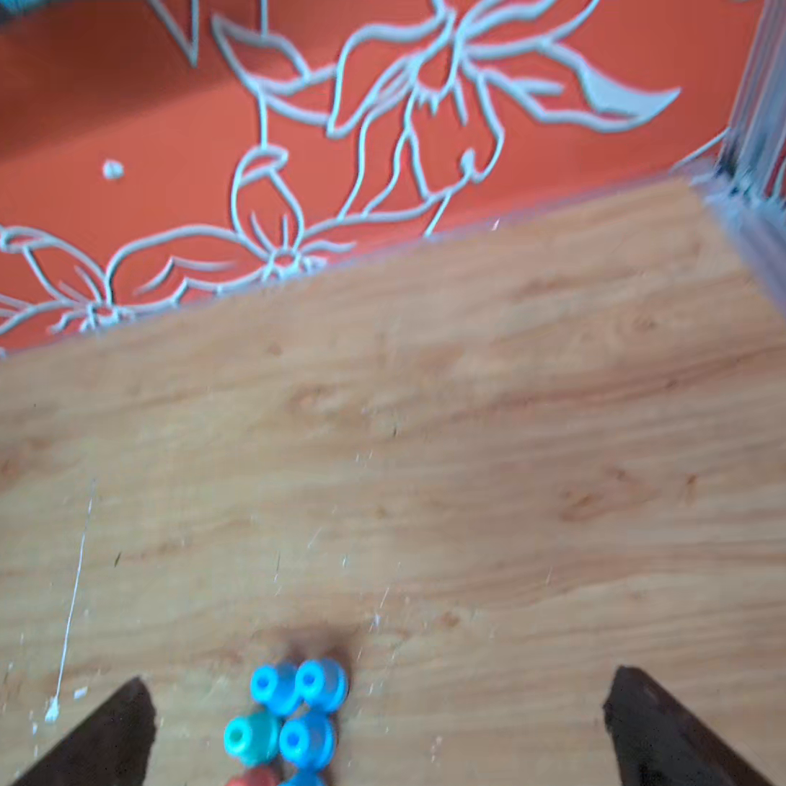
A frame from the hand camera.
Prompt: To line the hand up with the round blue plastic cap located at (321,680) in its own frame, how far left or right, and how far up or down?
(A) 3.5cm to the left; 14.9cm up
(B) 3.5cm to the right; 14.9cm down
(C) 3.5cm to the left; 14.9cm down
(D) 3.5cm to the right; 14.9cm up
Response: C

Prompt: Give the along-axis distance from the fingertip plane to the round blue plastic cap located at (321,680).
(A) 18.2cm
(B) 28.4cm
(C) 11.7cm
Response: C

